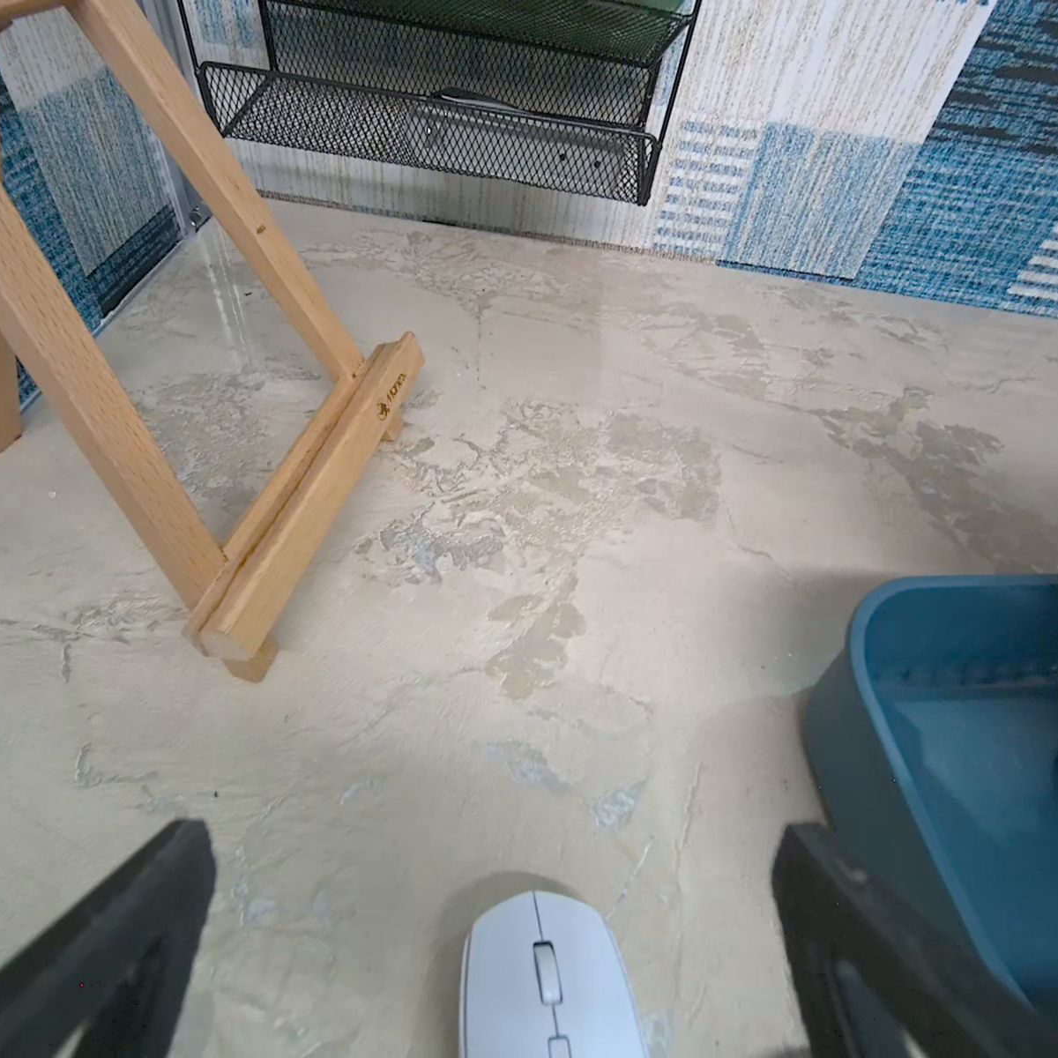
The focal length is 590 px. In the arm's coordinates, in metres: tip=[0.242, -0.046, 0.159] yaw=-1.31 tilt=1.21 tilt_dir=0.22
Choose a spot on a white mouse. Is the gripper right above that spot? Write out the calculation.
White mouse: pixel (549, 972)
Going straight down, the gripper lands at: (460, 966)
Gap right in the picture ~ 0.028 m
Gap up in the picture ~ -0.001 m
Picture right, in the arm's axes = (cos(yaw), sin(yaw)) = (cos(-1.31), sin(-1.31)) = (0.258, -0.966)
Picture up, in the arm's axes = (-sin(yaw), cos(yaw)) = (0.966, 0.258)
Move = gap right * picture right + gap up * picture up = 0.028 * (0.258, -0.966) + (-0.001) * (0.966, 0.258) = (0.006, -0.027) m
Target = tip + move = (0.242, -0.046) + (0.006, -0.027) = (0.248, -0.073) m
Distance to move = sqrt(0.006**2 + (-0.027)**2) = 0.028 m
Lined up (within 0.02 m)? 0.028 >= 0.02, so no
